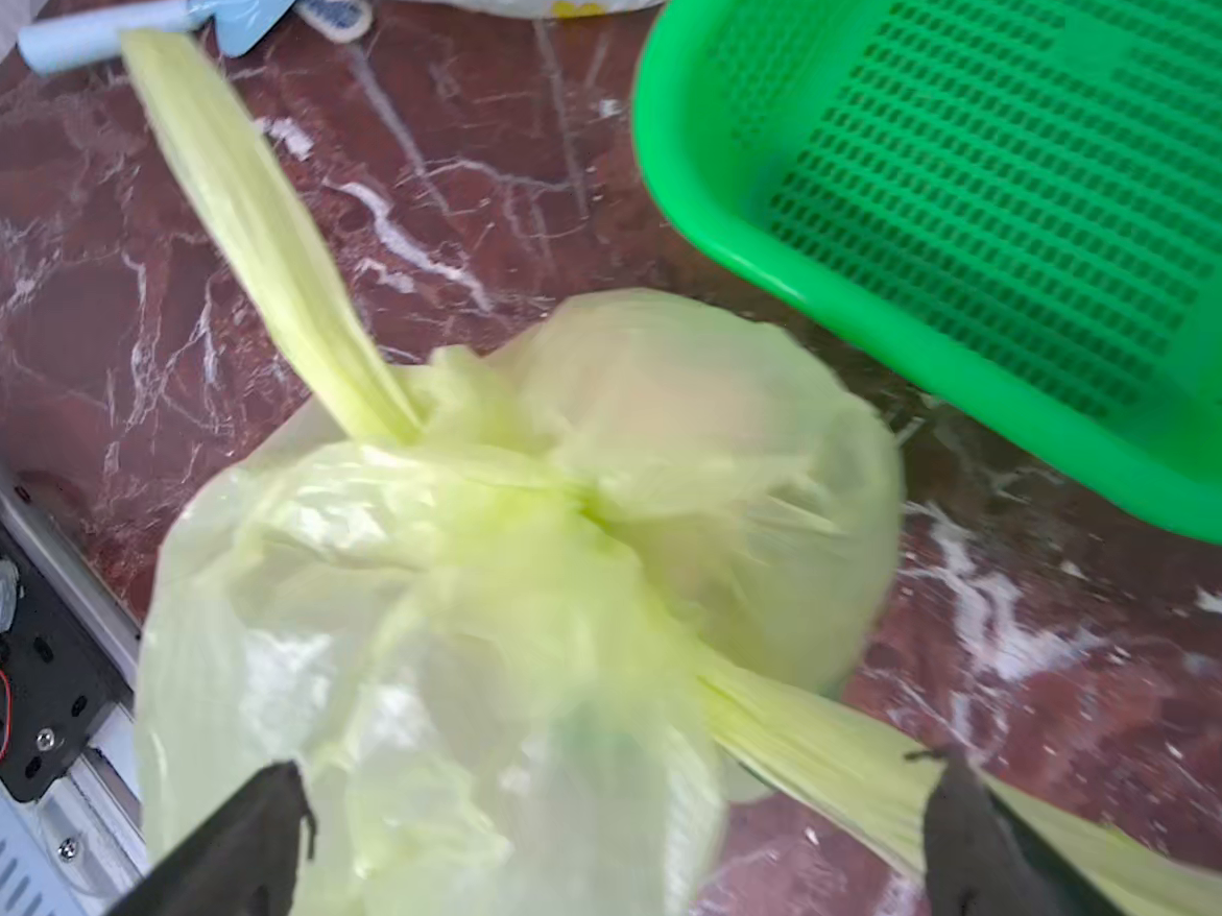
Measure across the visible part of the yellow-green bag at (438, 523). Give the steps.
Actual size ≈ 18.0 cm
Edges: (172, 529), (899, 515)
Size in pixels = √((899 − 172)² + (529 − 515)²) = 727 px
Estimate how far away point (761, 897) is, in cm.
28.2
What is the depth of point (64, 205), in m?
0.423
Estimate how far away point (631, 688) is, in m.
0.139
